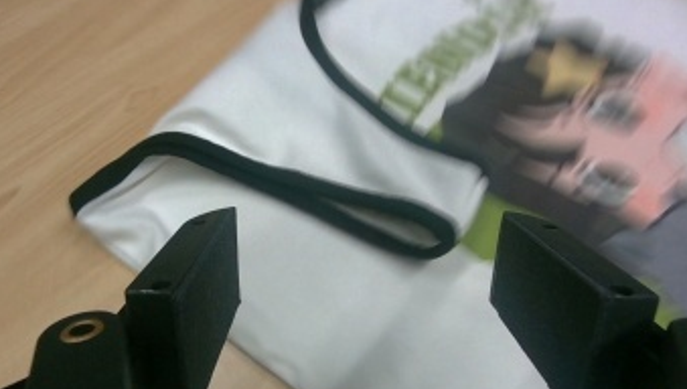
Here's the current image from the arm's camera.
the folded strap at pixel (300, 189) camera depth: 19.0 cm
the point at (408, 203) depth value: 17.6 cm
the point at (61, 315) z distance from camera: 16.3 cm
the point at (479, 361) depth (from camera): 15.5 cm
